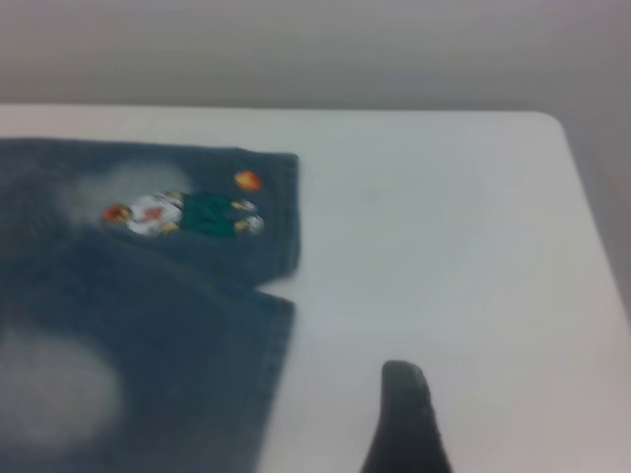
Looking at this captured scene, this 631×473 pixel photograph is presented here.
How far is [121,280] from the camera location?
564mm

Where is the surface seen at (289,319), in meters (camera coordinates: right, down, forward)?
(-0.019, 0.070, 0.541)

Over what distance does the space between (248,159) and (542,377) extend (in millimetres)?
382

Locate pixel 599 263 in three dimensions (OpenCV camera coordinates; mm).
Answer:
(285, 21, 597)

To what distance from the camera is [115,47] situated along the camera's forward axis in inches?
31.46

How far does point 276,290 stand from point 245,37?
14.90 inches

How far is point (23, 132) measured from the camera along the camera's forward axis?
2.445 ft

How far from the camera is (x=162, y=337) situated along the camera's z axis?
51.8cm

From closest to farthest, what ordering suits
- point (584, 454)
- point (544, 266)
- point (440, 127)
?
point (584, 454)
point (544, 266)
point (440, 127)

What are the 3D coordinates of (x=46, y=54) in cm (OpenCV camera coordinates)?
(-35.3, -25.2, 81.0)

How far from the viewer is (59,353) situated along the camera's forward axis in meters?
0.51

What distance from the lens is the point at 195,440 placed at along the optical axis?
0.47m

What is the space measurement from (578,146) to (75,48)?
0.70m

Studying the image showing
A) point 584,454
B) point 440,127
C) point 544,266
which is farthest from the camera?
point 440,127

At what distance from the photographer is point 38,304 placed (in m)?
0.54

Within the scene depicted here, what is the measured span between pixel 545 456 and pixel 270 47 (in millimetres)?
576

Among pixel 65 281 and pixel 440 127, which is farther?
pixel 440 127

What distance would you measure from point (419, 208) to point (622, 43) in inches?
13.40

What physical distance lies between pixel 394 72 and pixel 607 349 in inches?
17.40

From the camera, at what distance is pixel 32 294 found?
0.55 metres

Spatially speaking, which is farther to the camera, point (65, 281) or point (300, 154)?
point (300, 154)

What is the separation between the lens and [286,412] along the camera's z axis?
0.49 m

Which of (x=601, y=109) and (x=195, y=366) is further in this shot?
(x=601, y=109)
